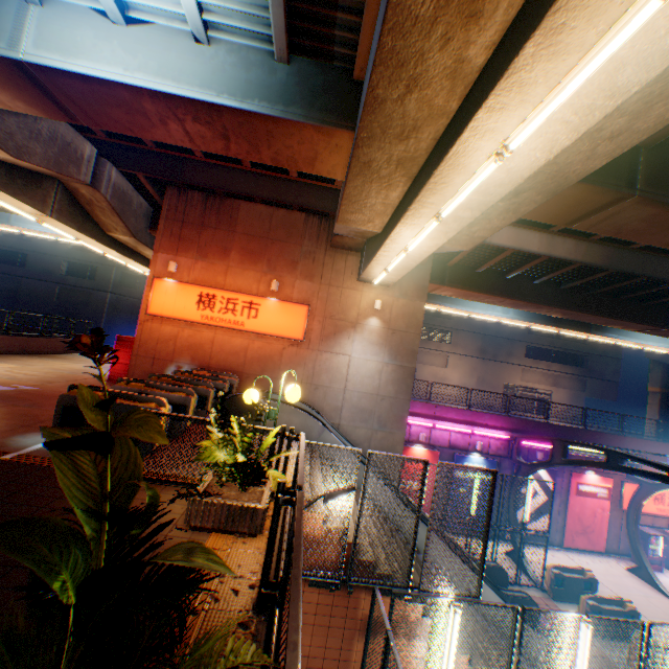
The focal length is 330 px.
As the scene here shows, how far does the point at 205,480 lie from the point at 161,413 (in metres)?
1.57

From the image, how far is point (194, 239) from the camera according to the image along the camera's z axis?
14.6m

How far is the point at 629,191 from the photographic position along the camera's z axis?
8.02 metres

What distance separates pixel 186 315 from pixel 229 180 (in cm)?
633

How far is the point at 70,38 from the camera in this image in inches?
280

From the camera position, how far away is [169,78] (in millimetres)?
7238

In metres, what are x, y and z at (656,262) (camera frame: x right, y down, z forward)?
(15.94, -3.54, 16.53)

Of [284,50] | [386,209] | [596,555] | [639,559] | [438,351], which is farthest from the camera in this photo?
[438,351]

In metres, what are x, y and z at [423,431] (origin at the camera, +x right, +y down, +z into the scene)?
(5.16, 5.58, 19.31)

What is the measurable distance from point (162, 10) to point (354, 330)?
11329mm

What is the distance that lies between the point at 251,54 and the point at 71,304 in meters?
40.8

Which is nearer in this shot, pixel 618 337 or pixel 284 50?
pixel 284 50

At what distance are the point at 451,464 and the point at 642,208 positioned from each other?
8.22 meters

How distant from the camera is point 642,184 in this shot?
805 centimetres

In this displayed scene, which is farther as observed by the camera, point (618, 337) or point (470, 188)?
point (618, 337)

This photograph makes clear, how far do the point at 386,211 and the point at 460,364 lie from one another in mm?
35580

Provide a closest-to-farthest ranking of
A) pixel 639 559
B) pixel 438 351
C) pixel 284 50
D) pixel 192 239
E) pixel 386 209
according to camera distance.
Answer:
pixel 284 50
pixel 386 209
pixel 192 239
pixel 639 559
pixel 438 351

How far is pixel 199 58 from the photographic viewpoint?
732 centimetres

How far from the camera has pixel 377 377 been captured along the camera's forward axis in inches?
591

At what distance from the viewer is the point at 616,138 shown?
5301 millimetres

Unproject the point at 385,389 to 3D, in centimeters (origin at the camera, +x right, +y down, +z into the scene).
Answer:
(227, 246, 1500)

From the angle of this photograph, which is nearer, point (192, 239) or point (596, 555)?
point (192, 239)

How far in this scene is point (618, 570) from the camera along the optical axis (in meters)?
18.3
